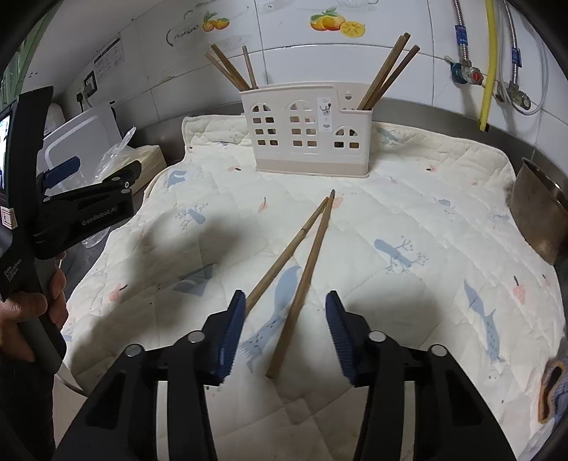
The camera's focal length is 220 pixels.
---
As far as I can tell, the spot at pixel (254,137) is 32.2 centimeters from the camera.
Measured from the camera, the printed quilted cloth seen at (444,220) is 22.5 centimeters away.
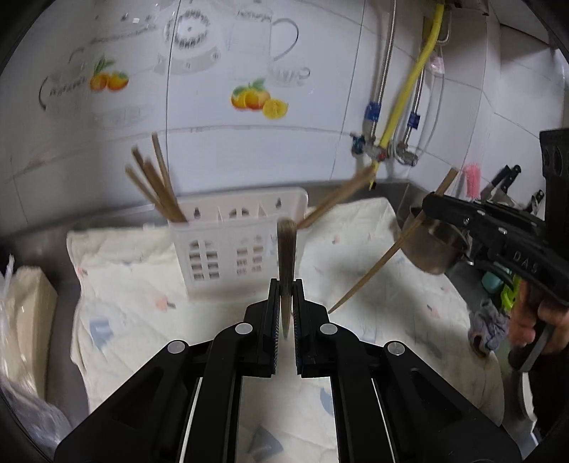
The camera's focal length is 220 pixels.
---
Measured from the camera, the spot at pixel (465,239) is 42.0 centimeters away.
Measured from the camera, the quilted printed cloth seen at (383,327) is 30.6 centimeters away.
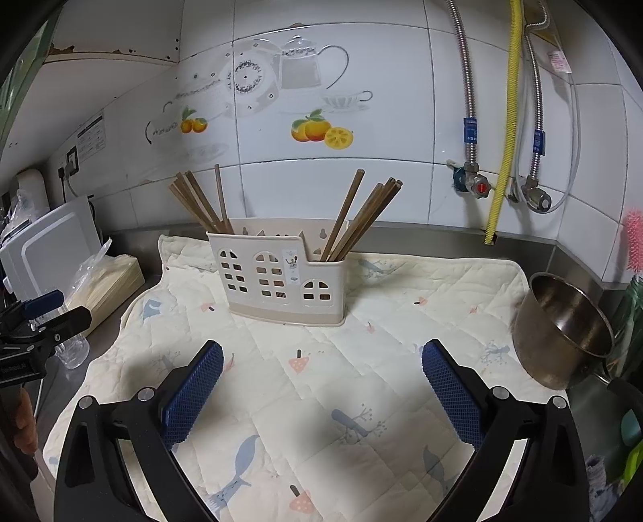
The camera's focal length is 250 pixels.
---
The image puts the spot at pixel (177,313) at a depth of 38.1 centimeters.
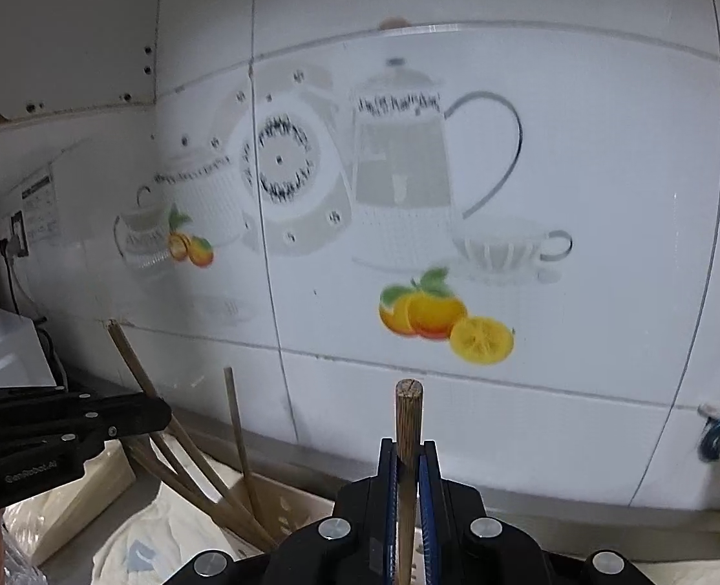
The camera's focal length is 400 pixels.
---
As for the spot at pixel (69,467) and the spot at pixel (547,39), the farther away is the spot at pixel (547,39).
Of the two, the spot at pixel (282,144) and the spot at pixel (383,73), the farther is the spot at pixel (282,144).
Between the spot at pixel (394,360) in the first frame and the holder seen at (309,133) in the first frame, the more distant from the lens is the holder seen at (309,133) in the first frame.
